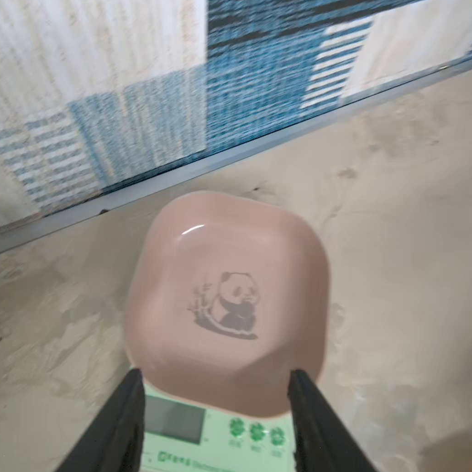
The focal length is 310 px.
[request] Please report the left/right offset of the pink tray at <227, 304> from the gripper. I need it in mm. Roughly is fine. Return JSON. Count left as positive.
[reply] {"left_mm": -5}
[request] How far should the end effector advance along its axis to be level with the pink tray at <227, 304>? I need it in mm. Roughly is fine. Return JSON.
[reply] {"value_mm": 135}
